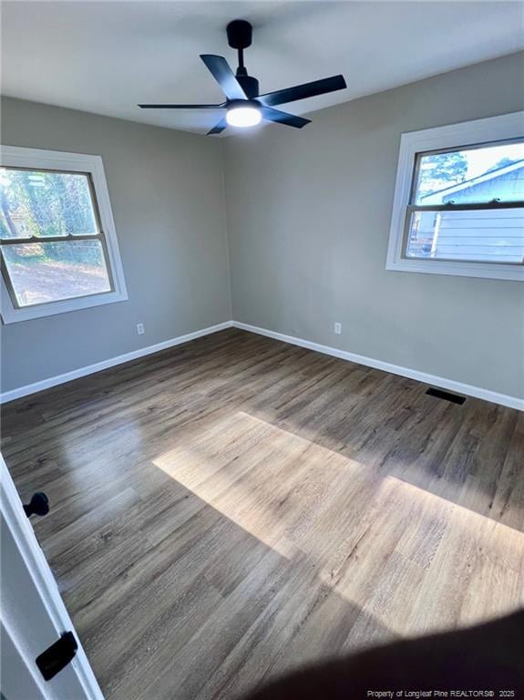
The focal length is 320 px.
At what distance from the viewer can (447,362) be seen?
2928 mm

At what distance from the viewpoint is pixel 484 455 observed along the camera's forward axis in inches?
85.0

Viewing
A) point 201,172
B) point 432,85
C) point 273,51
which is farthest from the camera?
point 201,172

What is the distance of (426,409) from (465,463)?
634 mm

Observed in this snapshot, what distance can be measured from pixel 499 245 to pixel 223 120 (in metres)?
2.28

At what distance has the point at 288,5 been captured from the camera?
162 cm

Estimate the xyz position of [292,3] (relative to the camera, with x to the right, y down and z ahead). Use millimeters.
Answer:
(157, -1754, 1604)

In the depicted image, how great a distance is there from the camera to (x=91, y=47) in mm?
1902

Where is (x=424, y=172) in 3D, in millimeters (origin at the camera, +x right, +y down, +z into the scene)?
(1389, -1518, 2715)

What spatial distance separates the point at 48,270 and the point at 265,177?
2548 mm

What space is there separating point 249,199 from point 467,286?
8.86 feet

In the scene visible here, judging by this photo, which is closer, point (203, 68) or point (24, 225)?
point (203, 68)

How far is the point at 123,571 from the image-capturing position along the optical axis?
1516mm

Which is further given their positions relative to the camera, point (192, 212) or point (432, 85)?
point (192, 212)

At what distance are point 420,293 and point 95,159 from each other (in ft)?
11.1

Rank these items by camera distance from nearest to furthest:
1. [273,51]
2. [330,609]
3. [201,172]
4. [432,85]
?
[330,609]
[273,51]
[432,85]
[201,172]

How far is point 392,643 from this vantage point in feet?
4.02

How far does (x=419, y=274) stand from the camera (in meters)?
2.90

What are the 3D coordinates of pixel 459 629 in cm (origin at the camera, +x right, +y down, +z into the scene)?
(79, 112, 127)

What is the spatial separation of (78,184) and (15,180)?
51cm

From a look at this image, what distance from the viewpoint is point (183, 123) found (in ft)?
11.0

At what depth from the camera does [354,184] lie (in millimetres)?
3076

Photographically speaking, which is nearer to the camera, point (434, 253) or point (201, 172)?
point (434, 253)
